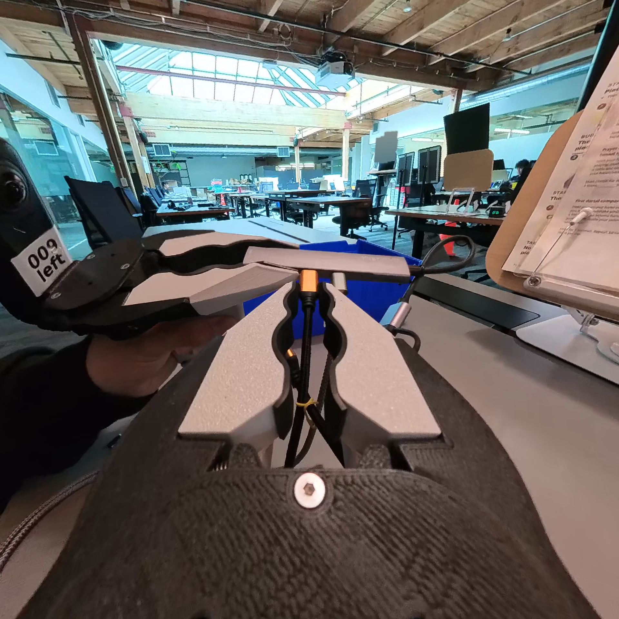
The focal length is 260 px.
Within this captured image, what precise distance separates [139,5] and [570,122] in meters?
5.728

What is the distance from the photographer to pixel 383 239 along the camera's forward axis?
4613 millimetres

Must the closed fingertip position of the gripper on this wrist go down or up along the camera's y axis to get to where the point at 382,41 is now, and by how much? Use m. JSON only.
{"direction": "up", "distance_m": 4.563}

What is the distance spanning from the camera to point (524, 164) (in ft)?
12.507

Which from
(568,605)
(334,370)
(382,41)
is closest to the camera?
(568,605)

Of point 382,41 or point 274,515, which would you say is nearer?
point 274,515

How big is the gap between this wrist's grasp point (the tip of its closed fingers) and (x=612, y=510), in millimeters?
267

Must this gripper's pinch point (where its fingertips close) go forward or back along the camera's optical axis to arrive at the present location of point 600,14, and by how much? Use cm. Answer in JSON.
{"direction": "forward", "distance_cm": 399.9}

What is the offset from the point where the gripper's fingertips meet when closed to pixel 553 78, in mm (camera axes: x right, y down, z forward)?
(4688, -4414, 4833)

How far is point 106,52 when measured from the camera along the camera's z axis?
404.8 centimetres

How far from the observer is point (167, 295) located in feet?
0.491

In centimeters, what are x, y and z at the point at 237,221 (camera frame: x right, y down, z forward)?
(-46.6, -57.3, 168.0)

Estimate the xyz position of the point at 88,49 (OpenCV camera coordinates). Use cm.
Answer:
(-294.2, -347.0, 346.2)

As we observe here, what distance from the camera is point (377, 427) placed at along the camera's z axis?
6.5 cm

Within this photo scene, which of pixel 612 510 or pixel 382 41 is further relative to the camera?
pixel 382 41

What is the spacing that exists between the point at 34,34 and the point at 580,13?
8.505 m

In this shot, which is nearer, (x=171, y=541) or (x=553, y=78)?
(x=171, y=541)

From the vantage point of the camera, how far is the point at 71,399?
0.626ft

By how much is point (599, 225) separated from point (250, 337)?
0.395 meters

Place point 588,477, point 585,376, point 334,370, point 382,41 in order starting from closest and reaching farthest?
point 334,370 < point 588,477 < point 585,376 < point 382,41

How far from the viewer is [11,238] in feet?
0.458

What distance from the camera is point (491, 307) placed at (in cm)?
47.9

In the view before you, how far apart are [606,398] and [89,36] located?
5.890 metres

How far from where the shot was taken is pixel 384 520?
0.046 m

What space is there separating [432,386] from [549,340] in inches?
16.92

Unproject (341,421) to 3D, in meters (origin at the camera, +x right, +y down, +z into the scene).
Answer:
(0.009, 0.031, 0.071)

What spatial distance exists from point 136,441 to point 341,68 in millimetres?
5921
